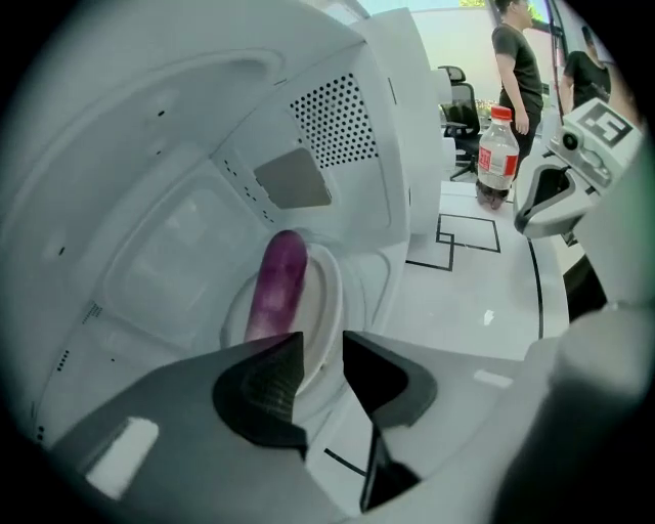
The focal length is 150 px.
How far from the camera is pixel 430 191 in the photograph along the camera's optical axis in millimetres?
152

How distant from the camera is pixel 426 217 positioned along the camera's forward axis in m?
0.184

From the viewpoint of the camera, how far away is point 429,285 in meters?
0.180

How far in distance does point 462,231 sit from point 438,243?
0.049 metres

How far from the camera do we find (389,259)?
160mm

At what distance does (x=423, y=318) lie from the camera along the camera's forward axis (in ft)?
0.538

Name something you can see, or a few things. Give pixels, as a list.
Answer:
- round white plate (328,292)
- clear plastic red-capped bottle (498,153)

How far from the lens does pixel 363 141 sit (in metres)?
0.108

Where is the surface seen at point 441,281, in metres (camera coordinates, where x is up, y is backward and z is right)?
(-0.029, -0.176, 0.156)

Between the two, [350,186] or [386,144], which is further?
[350,186]

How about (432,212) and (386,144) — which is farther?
(432,212)

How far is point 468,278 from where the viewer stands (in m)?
0.162

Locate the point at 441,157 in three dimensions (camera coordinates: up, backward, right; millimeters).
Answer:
(107, -119, 121)

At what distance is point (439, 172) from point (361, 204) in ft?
0.311

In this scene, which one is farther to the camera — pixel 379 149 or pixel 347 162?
pixel 347 162

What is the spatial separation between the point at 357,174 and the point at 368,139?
0.035 meters

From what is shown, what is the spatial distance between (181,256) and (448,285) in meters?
0.423

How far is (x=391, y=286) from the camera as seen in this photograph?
14.4cm
